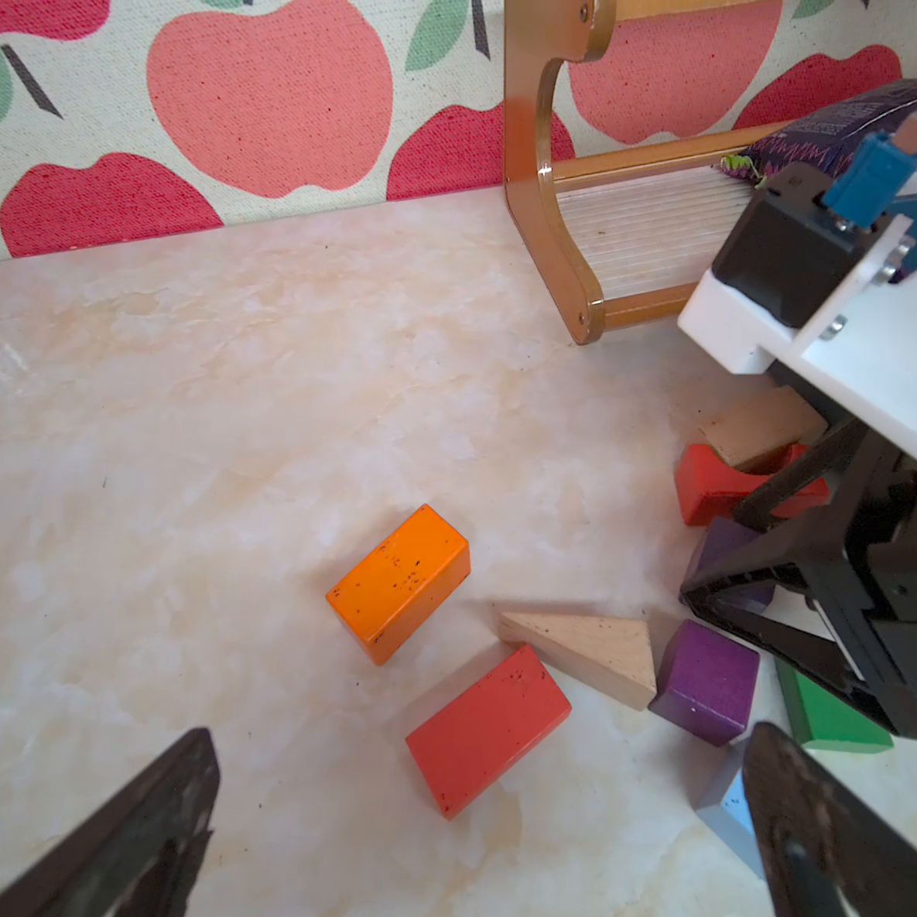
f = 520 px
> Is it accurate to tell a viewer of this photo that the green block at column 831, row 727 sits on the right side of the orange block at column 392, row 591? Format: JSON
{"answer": "yes"}
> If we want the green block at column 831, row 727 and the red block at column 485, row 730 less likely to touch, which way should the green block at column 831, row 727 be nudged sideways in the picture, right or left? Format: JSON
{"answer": "right"}
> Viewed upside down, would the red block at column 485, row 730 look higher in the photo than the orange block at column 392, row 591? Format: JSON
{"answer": "yes"}
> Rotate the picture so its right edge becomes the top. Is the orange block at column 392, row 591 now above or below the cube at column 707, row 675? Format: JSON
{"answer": "below"}
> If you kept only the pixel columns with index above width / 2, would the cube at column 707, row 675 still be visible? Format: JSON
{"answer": "yes"}
